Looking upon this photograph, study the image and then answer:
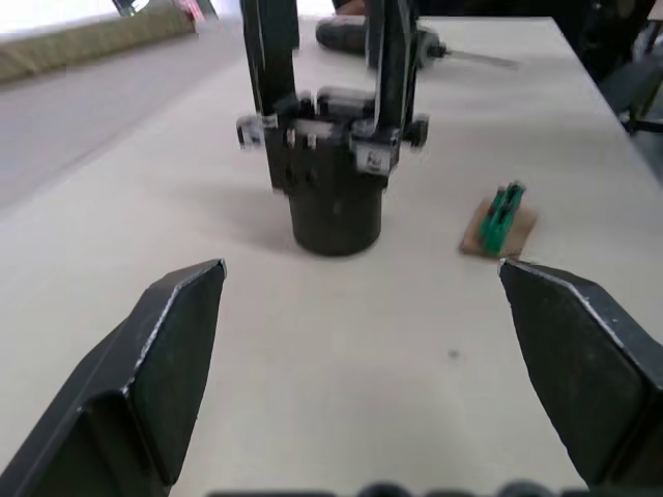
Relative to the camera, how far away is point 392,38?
14.7 centimetres

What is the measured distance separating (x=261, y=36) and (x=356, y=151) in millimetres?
61

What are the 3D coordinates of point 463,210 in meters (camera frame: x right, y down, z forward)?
(0.075, -0.021, 0.232)

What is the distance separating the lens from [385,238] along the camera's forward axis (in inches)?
8.52

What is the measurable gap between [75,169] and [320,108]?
0.22 meters

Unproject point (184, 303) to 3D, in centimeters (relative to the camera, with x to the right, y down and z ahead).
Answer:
(-2.7, 1.0, 7.5)

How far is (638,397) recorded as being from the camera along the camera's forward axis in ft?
0.20

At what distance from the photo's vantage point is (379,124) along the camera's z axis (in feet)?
0.55

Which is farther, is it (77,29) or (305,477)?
(77,29)

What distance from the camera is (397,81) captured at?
15.5 cm

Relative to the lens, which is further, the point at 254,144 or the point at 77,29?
the point at 77,29

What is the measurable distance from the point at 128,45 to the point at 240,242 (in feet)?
1.57

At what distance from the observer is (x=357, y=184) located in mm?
178

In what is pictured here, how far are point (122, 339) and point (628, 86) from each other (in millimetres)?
987

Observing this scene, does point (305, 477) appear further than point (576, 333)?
Yes

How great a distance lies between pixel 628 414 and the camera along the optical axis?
0.197 feet

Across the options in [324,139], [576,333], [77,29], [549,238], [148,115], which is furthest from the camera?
[77,29]

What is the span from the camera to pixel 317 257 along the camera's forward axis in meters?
0.21

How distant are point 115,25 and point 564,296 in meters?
0.65

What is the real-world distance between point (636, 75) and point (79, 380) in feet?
3.49

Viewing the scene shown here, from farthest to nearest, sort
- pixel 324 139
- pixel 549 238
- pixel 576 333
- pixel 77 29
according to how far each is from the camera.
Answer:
pixel 77 29 > pixel 549 238 > pixel 324 139 > pixel 576 333

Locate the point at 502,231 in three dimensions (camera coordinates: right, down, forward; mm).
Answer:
(81, -7, 194)

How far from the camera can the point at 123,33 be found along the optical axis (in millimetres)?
544
